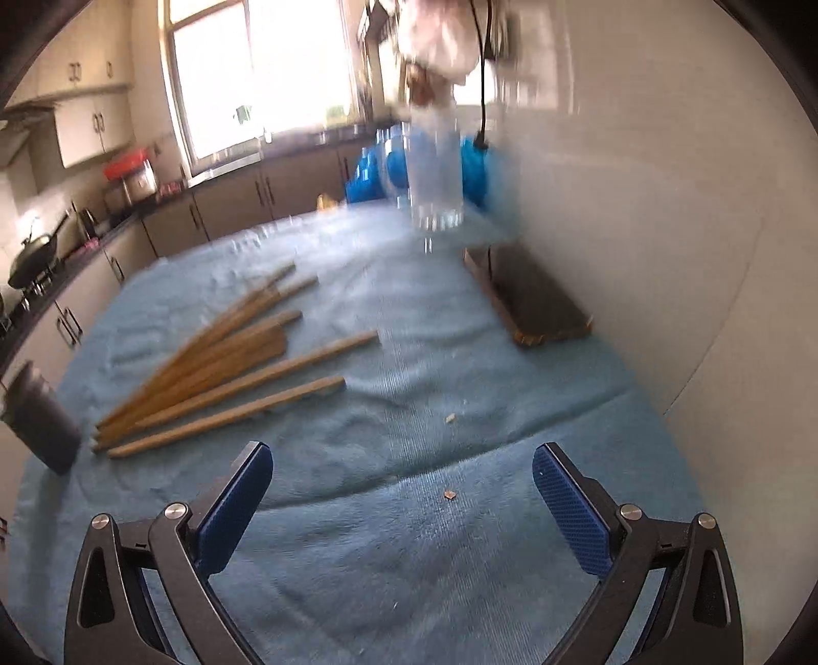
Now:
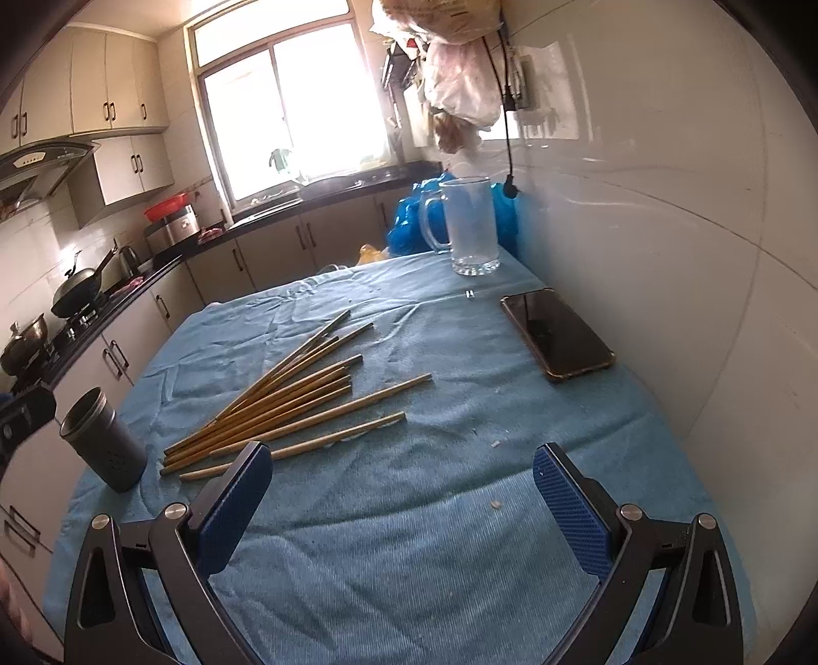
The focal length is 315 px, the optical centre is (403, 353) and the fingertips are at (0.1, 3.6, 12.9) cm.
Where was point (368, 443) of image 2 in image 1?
[299, 414]
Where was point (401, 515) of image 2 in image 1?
[335, 503]
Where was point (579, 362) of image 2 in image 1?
[551, 326]
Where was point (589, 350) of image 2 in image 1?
[562, 313]
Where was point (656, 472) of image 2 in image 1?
[644, 460]
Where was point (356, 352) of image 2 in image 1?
[296, 309]
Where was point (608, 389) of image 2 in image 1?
[585, 359]
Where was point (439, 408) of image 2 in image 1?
[384, 373]
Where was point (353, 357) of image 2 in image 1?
[292, 314]
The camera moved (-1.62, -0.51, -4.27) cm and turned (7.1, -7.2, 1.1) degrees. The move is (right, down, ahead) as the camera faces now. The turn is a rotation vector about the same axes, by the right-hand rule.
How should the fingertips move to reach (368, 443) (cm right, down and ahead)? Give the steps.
Same point in image 1: (299, 414)
Lens distortion: too large to triangulate
Depth by eye ≈ 25.5 cm
Right of the camera ≈ -2.9 cm
Down from the camera ≈ 7.6 cm
Offset = (right, down, depth) − fingertips = (-2.9, 7.6, 25.5) − (0.1, 3.6, 12.9) = (-3.0, 4.0, 12.6) cm
Between the fingers? no
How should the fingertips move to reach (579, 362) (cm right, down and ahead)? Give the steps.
Same point in image 1: (551, 326)
Lens distortion: too large to triangulate
Depth by eye ≈ 27.0 cm
Right of the camera ≈ 17.1 cm
Down from the camera ≈ 0.9 cm
Offset = (right, down, depth) − fingertips = (17.1, 0.9, 27.0) − (0.1, 3.6, 12.9) = (17.0, -2.7, 14.1) cm
Between the fingers? no
